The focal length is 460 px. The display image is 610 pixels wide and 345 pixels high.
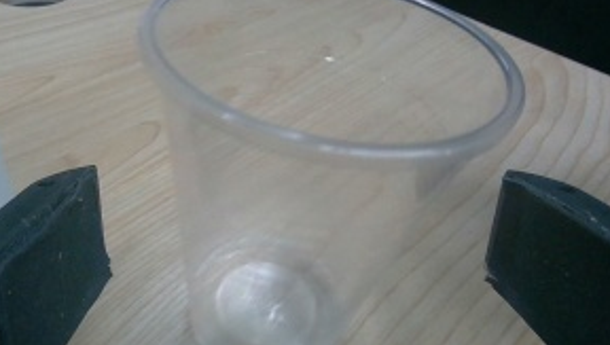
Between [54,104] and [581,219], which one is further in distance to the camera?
[54,104]

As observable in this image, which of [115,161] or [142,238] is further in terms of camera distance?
[115,161]

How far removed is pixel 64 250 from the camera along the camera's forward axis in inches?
3.02

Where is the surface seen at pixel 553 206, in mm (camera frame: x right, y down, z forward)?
(43, 6, 84)

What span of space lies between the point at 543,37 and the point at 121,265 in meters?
1.148

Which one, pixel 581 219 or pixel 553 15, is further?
pixel 553 15

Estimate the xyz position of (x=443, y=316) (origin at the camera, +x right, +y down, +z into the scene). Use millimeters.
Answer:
(46, 49, 160)

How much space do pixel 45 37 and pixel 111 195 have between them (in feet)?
0.453

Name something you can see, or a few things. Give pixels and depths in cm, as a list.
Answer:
- table [126,102]: 21.6 cm

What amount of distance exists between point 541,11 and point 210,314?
1.137 meters

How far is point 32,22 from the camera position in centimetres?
25.8

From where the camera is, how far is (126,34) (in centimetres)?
26.6

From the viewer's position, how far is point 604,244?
0.242 ft

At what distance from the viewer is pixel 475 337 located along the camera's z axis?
15.6 centimetres

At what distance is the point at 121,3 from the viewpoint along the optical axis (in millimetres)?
297

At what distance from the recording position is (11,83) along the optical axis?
0.211m

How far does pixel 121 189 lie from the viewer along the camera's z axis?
0.571ft
